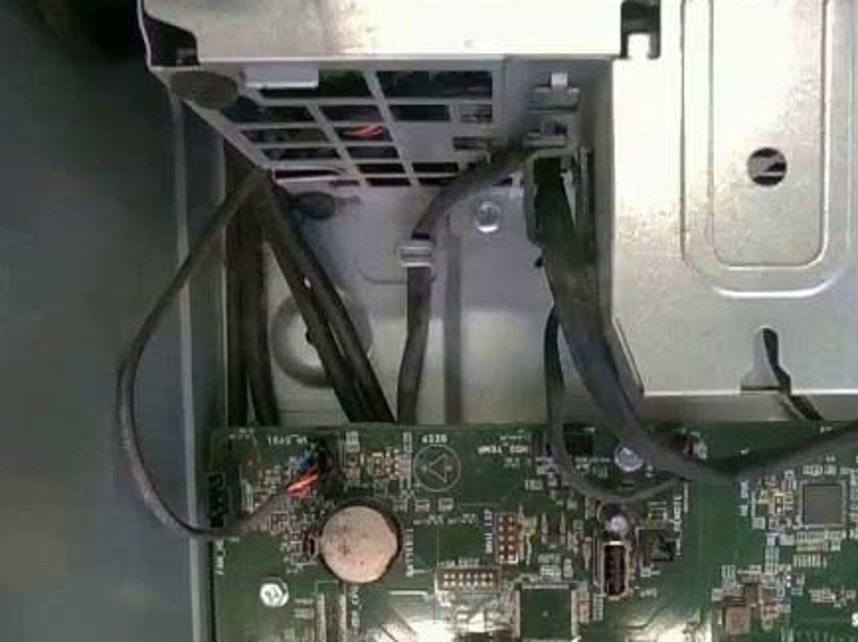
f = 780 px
The distance separating the bare metal drive cage located at (766, 204) and the round coin battery located at (354, 540) is roughly 13 cm.
For the round coin battery, the width is 2 cm.
Weighing the bare metal drive cage against the round coin battery for camera distance, the nearer is the bare metal drive cage.
